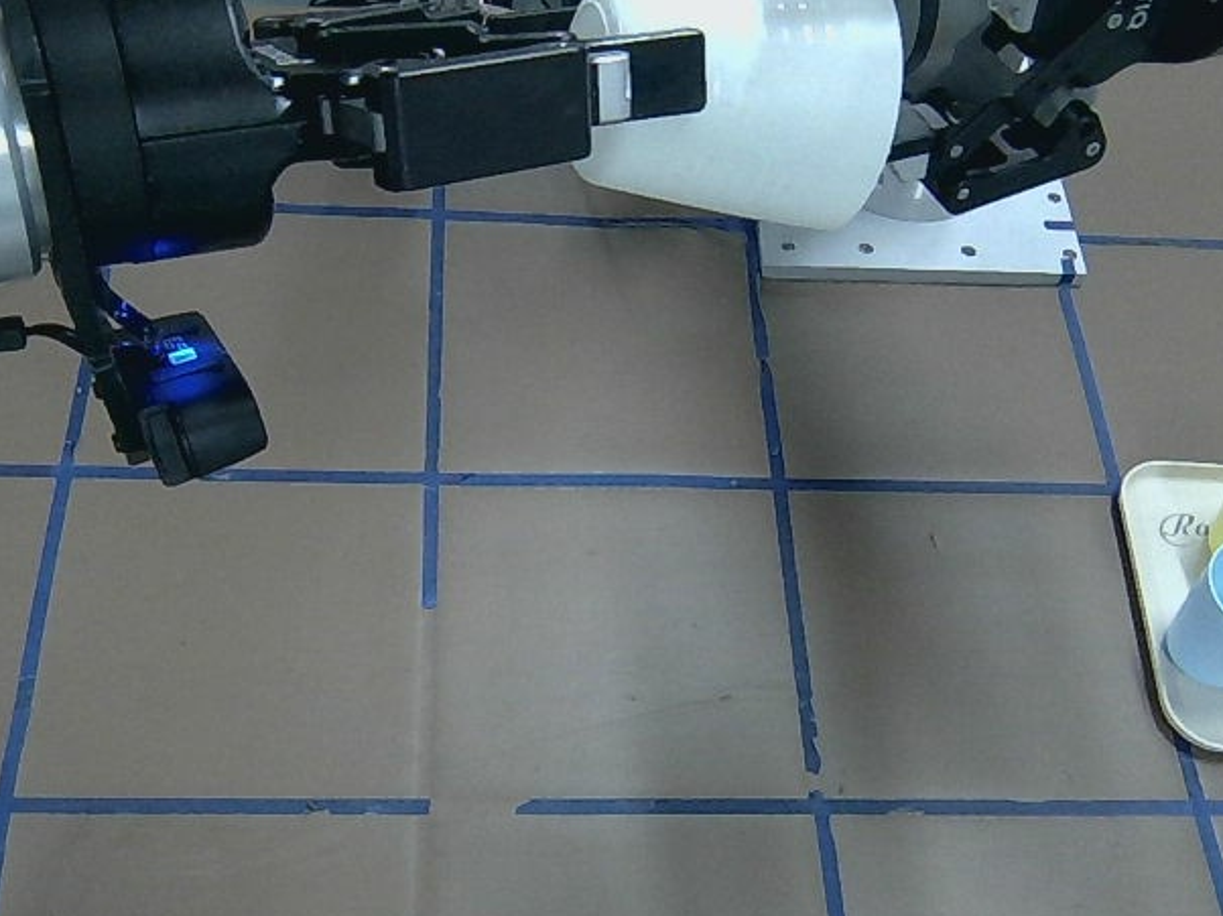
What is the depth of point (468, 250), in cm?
107.9
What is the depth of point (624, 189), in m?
0.422
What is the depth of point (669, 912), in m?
0.828
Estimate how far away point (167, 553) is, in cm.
93.2
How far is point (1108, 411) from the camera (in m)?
1.031
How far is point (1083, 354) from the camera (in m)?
1.047
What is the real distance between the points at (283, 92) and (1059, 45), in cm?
24.6
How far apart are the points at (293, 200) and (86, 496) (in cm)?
30.1
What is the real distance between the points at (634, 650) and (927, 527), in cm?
22.9
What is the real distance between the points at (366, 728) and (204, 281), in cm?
38.4
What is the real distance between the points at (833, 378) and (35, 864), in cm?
63.4
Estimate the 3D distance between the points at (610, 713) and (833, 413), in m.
0.295
